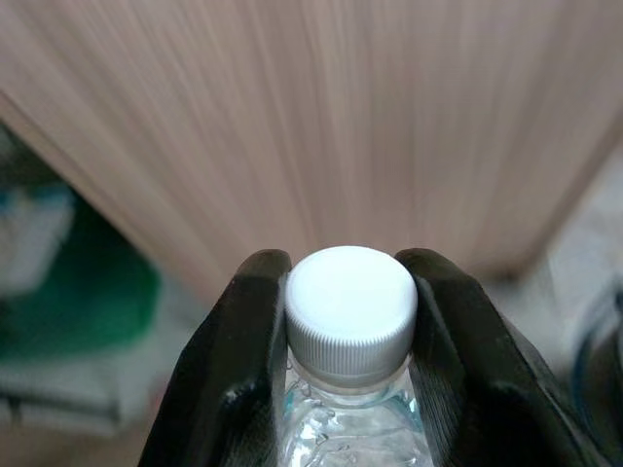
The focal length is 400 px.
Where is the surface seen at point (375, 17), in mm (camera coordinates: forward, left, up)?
(291, -45, 156)

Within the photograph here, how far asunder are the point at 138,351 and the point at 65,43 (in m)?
0.738

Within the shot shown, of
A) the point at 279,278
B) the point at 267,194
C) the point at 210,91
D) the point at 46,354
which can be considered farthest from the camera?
the point at 46,354

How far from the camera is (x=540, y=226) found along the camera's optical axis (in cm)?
59.8

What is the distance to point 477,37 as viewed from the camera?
316 mm

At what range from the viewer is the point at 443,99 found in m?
0.366

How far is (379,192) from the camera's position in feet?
1.547

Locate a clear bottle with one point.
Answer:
(350, 311)

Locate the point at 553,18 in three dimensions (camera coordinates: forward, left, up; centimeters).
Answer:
(31.1, -18.7, 16.5)

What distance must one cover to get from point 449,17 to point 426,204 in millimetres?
246

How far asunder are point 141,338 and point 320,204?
1.992ft

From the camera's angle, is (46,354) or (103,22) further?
(46,354)

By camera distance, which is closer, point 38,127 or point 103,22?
point 103,22

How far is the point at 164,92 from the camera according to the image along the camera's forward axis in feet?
1.072

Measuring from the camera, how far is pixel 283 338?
0.076 metres

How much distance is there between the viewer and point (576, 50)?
1.111 ft

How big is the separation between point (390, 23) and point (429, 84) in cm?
7.4

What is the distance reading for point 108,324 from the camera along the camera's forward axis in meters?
0.819
